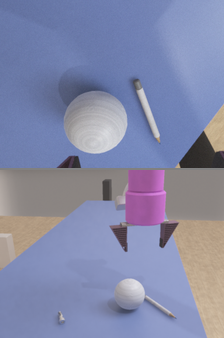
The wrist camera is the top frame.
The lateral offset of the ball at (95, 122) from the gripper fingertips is 4.0 centimeters left.
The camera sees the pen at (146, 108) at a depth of 22.9 centimeters.
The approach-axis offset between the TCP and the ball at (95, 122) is 6.0 centimeters.
